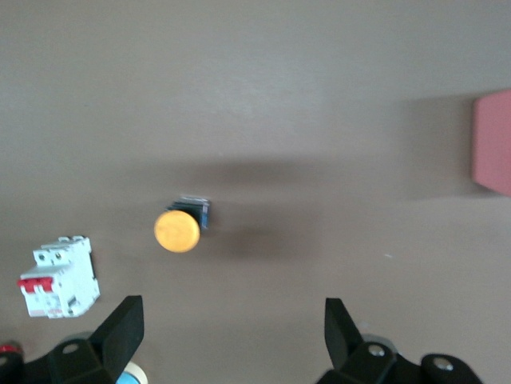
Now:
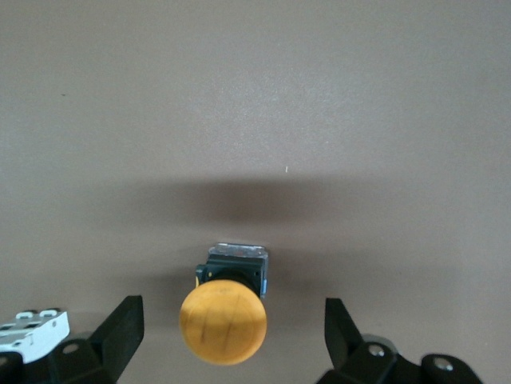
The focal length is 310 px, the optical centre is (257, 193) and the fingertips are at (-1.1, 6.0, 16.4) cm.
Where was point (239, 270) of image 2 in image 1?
[189, 209]
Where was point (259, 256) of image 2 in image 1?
[201, 203]
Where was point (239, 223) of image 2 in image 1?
[193, 185]
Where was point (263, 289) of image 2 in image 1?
[204, 221]
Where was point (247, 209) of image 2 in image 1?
[197, 177]
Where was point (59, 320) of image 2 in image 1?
[85, 242]
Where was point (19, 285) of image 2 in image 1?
[59, 221]
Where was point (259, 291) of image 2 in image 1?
[199, 220]
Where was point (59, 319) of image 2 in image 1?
[85, 242]
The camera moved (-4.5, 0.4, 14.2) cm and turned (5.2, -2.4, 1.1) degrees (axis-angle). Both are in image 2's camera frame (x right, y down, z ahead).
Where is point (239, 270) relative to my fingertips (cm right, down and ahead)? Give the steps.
Match in image 1: (189, 209)
Lens distortion: small
Corrected for the turn = (189, 209) rotated by (-5.2, 2.4, -1.1) degrees = (203, 238)
Parallax in x = 203 - 239 = -36 px
Pixels from centre = 203 - 257 = -54 px
Depth = (focal length · move right - pixels from centre · move ahead) / parallax = (310 · (-4.5) - (-54) · 14.2) / (-36) = (-1395 - (-766.8)) / (-36) = -628.2 / (-36) = 17.5 cm
Right of the camera = (x - centre x) · depth / focal length = (239 - 257) · 17.5 / 310 = -1.0 cm
Down from the camera = (y - centre y) · depth / focal length = (270 - 193) · 17.5 / 310 = 4.3 cm
From the fingertips = (right, down, depth) - fingertips = (-1.0, 4.3, 17.5) - (-1.1, 6.0, 16.4) = (0.1, -1.7, 1.1) cm
Between the fingers? maybe
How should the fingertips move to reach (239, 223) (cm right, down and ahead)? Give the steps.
Match in image 1: (193, 185)
Lens distortion: small
Corrected for the turn = (193, 185) rotated by (-5.2, 2.4, -1.1) degrees = (206, 214)
Parallax in x = 206 - 239 = -33 px
Pixels from centre = 206 - 257 = -51 px
Depth = (focal length · move right - pixels from centre · move ahead) / parallax = (310 · (-4.5) - (-51) · 14.2) / (-33) = (-1395 - (-724.2)) / (-33) = -670.8 / (-33) = 20.3 cm
Right of the camera = (x - centre x) · depth / focal length = (239 - 257) · 20.3 / 310 = -1.2 cm
Down from the camera = (y - centre y) · depth / focal length = (223 - 193) · 20.3 / 310 = 2.0 cm
From the fingertips = (right, down, depth) - fingertips = (-1.2, 2.0, 20.3) - (-1.1, 6.0, 16.4) = (-0.1, -4.0, 3.9) cm
Between the fingers? no
